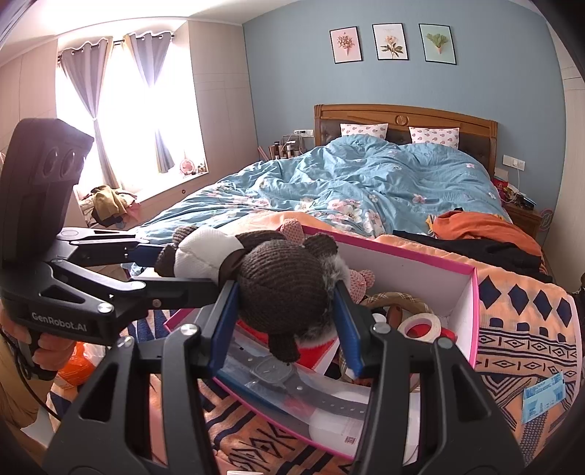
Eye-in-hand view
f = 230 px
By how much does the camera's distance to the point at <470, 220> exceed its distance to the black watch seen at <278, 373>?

roughly 14.1 inches

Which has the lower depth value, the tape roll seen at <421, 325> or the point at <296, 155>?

the tape roll seen at <421, 325>

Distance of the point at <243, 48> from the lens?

roughly 85.6 inches

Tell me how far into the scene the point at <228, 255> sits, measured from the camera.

roughly 5.2 inches

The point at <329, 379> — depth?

roughly 7.6 inches

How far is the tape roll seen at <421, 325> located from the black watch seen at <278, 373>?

roughly 7.4 inches

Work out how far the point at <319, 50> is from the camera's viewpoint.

roughly 68.1 inches

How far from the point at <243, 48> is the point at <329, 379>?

roughly 126.9 inches

